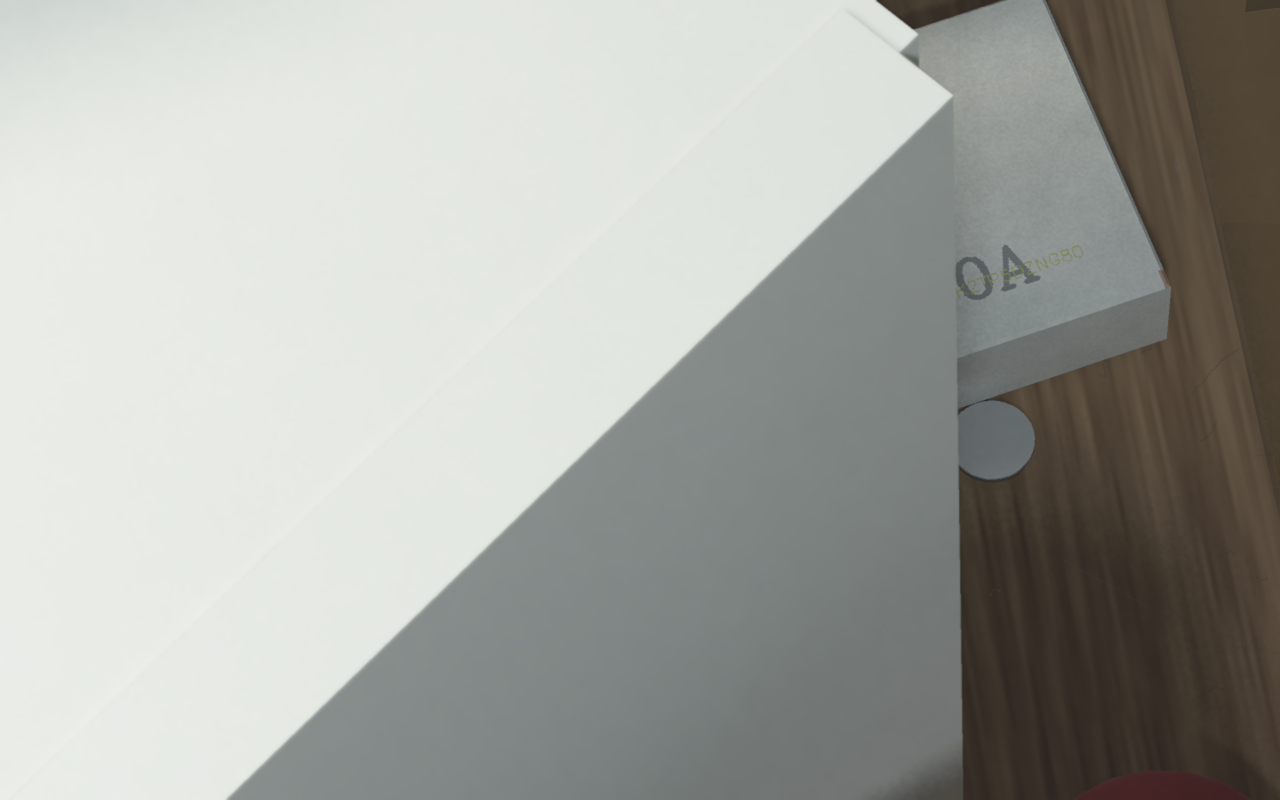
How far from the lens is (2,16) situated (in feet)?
1.652

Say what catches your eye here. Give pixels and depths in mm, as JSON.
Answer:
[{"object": "coin", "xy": [994, 441], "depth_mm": 953}]

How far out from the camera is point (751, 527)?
53.3 cm

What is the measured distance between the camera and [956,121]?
95.9 centimetres

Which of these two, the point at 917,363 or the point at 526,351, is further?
the point at 917,363

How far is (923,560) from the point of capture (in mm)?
599

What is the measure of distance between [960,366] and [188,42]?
0.457 meters

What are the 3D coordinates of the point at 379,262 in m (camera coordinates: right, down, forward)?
(-0.030, -0.016, 0.486)

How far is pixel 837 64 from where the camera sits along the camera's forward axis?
49.2 cm

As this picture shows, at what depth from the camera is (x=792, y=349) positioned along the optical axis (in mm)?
503

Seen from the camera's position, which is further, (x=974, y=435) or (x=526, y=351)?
(x=974, y=435)

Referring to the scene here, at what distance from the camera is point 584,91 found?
1.619ft

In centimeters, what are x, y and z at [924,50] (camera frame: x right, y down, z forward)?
(6.4, -7.9, 96.7)

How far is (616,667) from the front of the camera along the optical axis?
0.529 meters

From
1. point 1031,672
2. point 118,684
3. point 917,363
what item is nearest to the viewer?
point 118,684

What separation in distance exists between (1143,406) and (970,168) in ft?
0.216

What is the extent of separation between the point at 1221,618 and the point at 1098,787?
0.075 metres

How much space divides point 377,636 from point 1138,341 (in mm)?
513
